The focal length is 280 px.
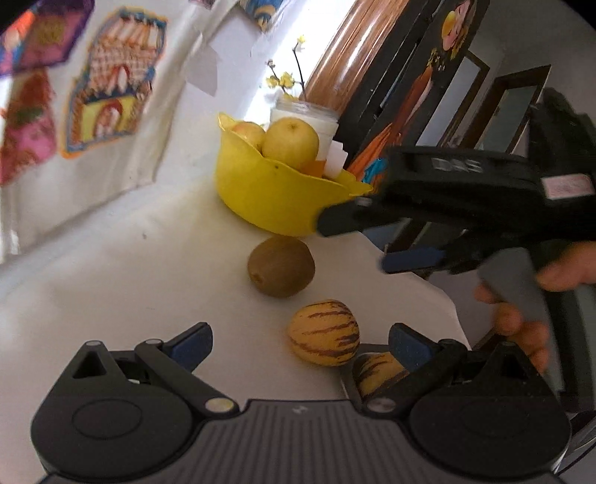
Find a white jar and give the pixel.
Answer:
(306, 117)

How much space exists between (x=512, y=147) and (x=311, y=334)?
164.9cm

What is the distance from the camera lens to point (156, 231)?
0.232 meters

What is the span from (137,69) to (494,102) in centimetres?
244.3

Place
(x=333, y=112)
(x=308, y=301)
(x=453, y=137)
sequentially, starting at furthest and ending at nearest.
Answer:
(x=453, y=137) → (x=333, y=112) → (x=308, y=301)

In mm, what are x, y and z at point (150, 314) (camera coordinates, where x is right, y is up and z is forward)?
(-102, -37, 165)

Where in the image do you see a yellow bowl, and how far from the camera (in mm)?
[271, 201], 282 mm

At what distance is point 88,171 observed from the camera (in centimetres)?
14.2

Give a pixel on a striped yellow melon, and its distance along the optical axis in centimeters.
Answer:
(324, 333), 18.1 centimeters

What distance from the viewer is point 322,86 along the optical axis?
369 mm

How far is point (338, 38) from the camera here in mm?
326

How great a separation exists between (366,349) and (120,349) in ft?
0.617

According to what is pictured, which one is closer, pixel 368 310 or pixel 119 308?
pixel 119 308

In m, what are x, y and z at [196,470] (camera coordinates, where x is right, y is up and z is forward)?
(-0.019, -0.039, 0.037)

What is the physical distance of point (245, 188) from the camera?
282 mm

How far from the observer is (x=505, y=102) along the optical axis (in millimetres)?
1449

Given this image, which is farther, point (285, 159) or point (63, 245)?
point (285, 159)

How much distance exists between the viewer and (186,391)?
0.063 metres

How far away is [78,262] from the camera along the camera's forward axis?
15.6 centimetres

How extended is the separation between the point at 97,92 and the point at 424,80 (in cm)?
98.4

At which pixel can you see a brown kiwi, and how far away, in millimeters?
[281, 266], 226 millimeters
